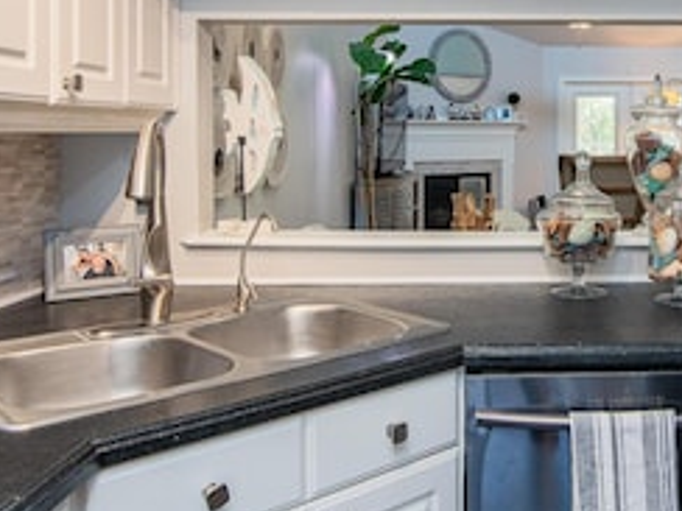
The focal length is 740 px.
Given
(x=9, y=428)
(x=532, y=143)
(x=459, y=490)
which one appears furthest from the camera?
(x=532, y=143)

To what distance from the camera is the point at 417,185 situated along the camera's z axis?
104 inches

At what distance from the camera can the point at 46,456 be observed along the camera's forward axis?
1.21 metres

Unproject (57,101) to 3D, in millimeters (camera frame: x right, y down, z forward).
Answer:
(-561, -333, 1683)

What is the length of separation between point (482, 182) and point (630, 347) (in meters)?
1.05

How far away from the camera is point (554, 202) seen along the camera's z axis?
1943 mm

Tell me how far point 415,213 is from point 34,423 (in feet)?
5.03

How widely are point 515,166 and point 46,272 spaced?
4.70 ft

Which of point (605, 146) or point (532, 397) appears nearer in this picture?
point (532, 397)

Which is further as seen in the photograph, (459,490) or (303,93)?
(303,93)

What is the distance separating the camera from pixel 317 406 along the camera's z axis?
1.43 meters

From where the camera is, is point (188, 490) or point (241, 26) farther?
point (241, 26)

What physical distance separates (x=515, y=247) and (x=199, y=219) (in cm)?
92

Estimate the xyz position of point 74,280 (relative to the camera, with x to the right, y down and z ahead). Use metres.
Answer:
(-0.66, 0.04, 2.21)

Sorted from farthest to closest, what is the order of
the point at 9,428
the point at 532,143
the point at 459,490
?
the point at 532,143 > the point at 459,490 > the point at 9,428

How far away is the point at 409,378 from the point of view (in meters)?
1.53

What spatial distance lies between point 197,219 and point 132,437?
44.3 inches

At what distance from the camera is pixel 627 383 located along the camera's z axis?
1489 millimetres

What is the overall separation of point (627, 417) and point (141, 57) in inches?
58.5

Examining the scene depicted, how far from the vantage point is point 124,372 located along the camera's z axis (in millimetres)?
1851

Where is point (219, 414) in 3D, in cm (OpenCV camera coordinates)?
(-17, 24, 133)

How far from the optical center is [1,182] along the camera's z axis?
214 centimetres

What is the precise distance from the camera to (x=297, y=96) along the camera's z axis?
259 cm
